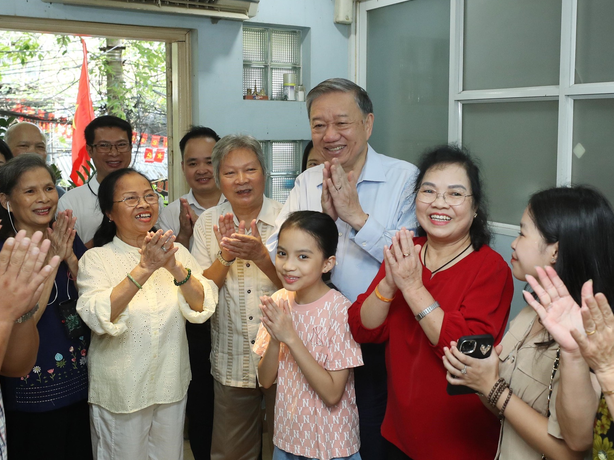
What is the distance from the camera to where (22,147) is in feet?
11.8

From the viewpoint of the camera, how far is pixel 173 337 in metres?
2.42

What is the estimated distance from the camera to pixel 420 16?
172 inches

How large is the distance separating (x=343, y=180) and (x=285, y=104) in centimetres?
255

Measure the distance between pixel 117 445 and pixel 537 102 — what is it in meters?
2.68

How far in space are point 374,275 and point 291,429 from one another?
0.61 metres

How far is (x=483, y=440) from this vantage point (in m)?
1.85

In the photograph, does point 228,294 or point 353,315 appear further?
point 228,294

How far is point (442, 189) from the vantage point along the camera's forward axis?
1.91 m

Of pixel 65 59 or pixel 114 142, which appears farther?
pixel 65 59

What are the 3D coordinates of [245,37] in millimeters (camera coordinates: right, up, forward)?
(-429, 1347, 4658)

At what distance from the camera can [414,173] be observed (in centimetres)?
242

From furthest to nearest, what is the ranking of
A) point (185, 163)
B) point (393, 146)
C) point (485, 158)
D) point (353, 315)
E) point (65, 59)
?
point (65, 59) > point (393, 146) > point (485, 158) > point (185, 163) > point (353, 315)

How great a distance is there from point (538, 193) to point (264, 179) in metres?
1.29

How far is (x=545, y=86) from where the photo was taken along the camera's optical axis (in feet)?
11.4

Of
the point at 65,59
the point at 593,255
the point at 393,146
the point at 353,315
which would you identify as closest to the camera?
the point at 593,255

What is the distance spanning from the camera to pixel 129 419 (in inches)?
92.7

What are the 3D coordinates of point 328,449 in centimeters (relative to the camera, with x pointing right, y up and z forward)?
(7, -70, 210)

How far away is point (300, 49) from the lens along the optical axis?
4.89 meters

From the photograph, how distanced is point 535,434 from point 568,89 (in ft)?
7.37

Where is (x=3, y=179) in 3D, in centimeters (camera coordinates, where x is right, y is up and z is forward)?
(-111, 18, 242)

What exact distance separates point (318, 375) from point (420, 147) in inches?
106
